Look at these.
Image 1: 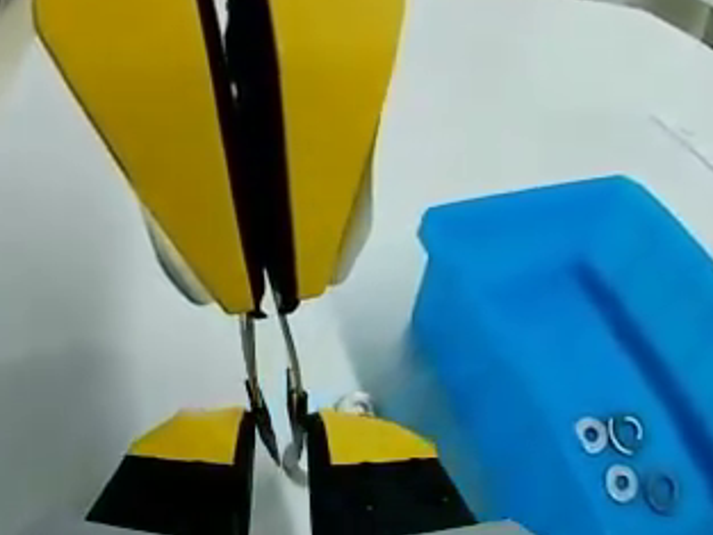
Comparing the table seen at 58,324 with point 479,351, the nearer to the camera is point 479,351.
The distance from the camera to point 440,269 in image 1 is 15.5 cm.
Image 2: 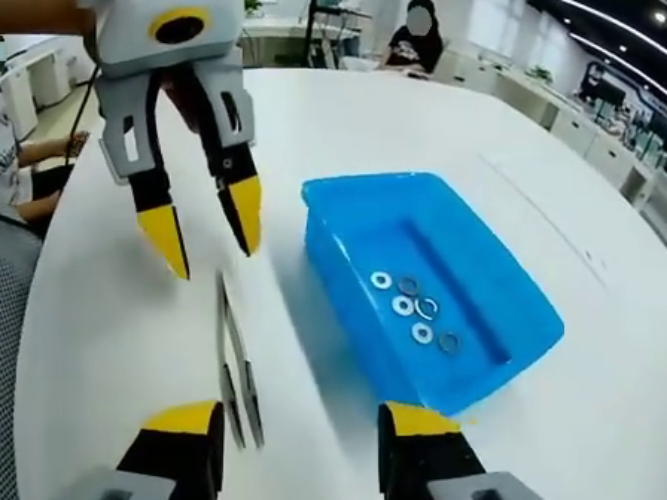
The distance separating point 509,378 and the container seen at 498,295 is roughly 8.5 cm.
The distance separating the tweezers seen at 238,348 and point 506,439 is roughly 17.9 cm.
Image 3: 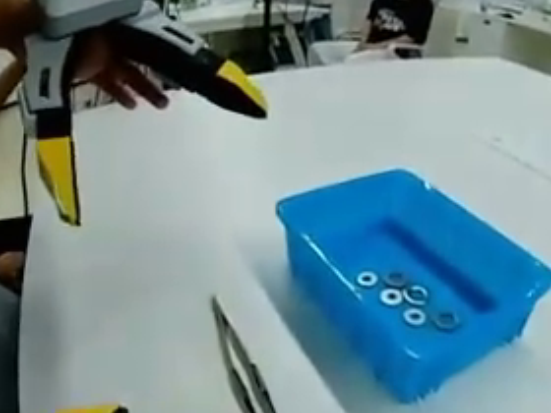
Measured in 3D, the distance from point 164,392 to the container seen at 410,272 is 19.6 cm.
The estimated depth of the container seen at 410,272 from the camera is 29.9 cm.
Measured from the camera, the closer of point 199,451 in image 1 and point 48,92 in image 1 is point 199,451 in image 1.
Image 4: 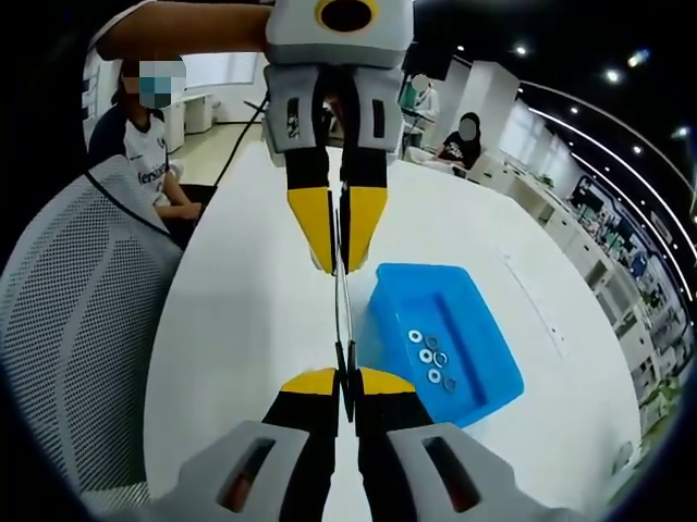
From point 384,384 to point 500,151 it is 502.8 cm.
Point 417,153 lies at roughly 198.4 cm from the camera.
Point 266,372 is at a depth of 17.2 cm.
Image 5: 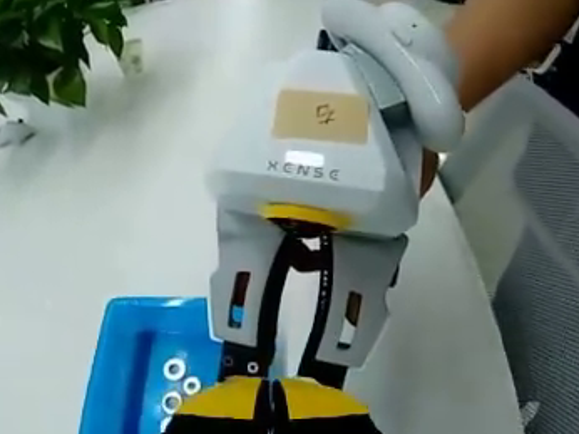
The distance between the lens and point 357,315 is 14.8 cm.
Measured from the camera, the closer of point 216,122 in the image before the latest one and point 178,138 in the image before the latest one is point 178,138 in the image before the latest one.
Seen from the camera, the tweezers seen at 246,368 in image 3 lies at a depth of 24.1 cm.
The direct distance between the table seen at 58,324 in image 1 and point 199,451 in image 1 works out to 12.2 cm.
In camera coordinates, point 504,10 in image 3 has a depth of 290.2 cm.
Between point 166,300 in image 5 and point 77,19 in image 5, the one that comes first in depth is point 166,300 in image 5.
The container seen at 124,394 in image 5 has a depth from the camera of 24.2 cm.
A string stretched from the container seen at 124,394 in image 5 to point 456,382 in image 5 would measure 27.5 cm.
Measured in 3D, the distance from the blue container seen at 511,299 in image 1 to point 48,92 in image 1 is 35.1 cm.
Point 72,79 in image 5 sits 45.1 cm from the camera.
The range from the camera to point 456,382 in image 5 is 24.7 cm.
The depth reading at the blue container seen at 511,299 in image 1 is 20.6 cm.
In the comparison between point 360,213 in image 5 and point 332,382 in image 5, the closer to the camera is point 360,213 in image 5.
